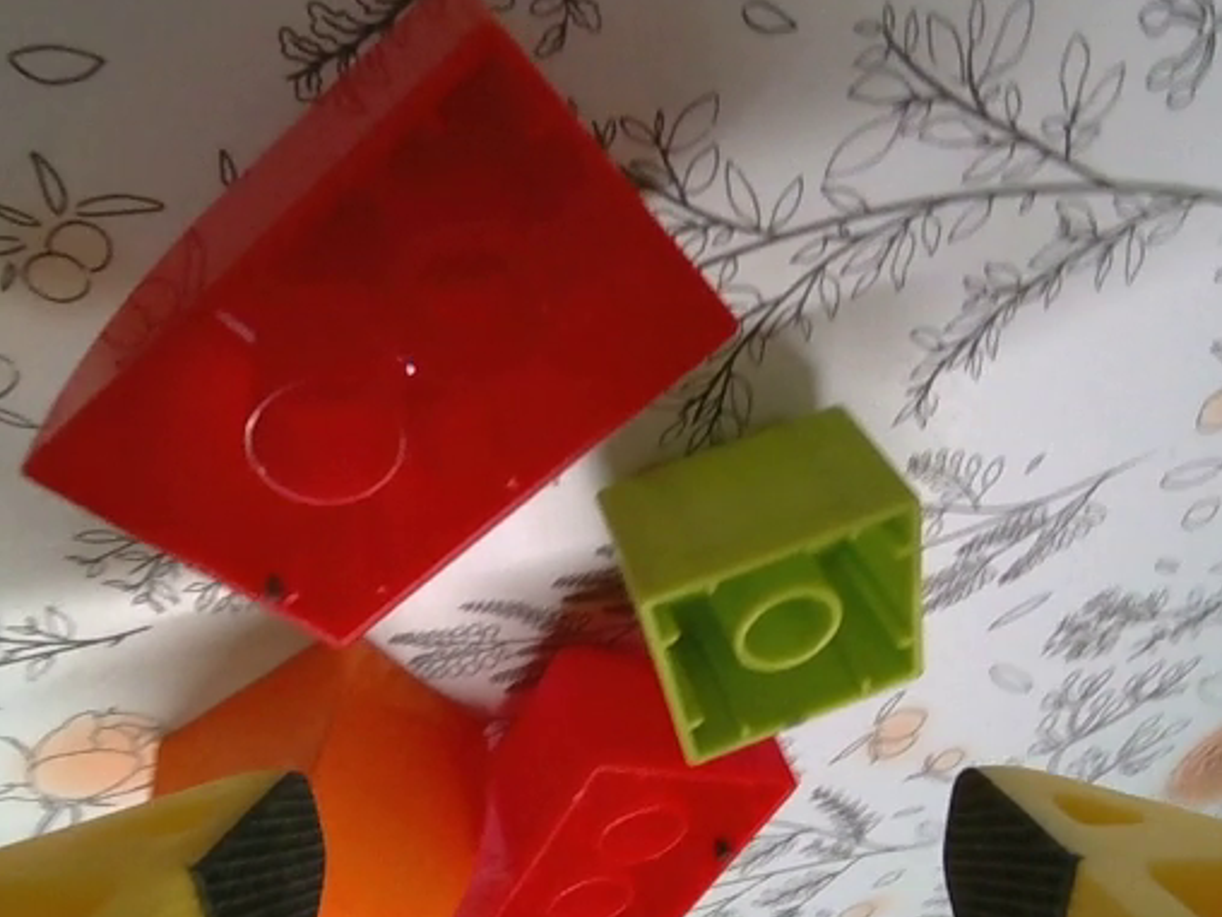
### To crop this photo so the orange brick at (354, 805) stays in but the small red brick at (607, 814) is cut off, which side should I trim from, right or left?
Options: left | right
right

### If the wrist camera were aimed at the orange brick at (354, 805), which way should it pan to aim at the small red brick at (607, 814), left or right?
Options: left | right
right

